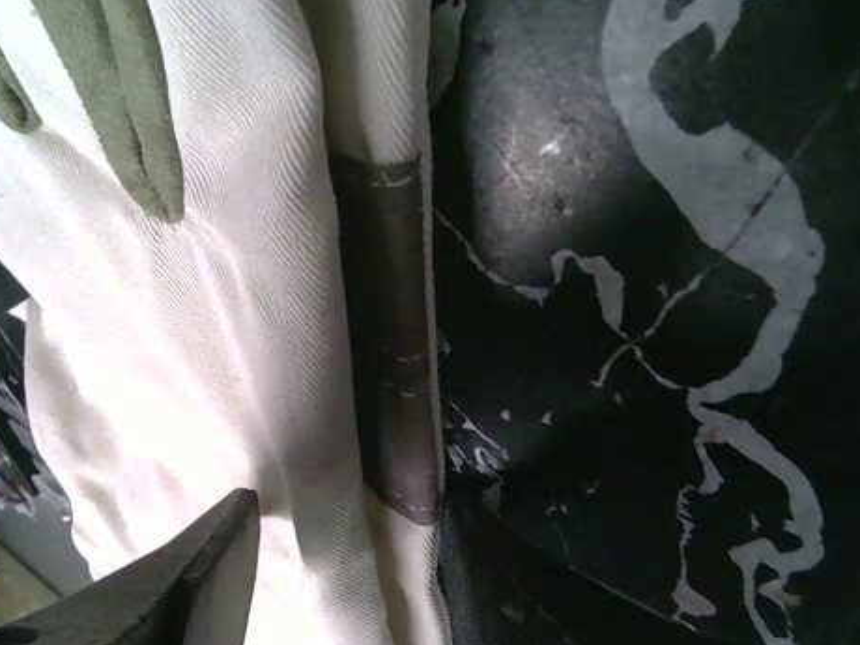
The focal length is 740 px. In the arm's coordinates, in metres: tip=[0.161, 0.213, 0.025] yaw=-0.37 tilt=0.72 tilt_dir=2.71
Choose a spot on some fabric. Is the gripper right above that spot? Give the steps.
Fabric: at (189, 341)
Spot straight below the gripper: (351, 502)
Offset right in the image ~ -0.029 m
Offset up in the image ~ 0.034 m
Image right, in the arm's axes = (cos(yaw), sin(yaw)) = (cos(-0.37), sin(-0.37)) = (0.932, -0.362)
Image up, in the arm's axes = (-sin(yaw), cos(yaw)) = (0.362, 0.932)
Move = offset right * image right + offset up * image up = -0.029 * (0.932, -0.362) + 0.034 * (0.362, 0.932) = (-0.015, 0.042) m
Goal = tip + move = (0.161, 0.213) + (-0.015, 0.042) = (0.146, 0.255) m
Distance to move = sqrt((-0.015)**2 + 0.042**2) = 0.045 m
Lined up (within 0.02 m)? 0.045 >= 0.02, so no
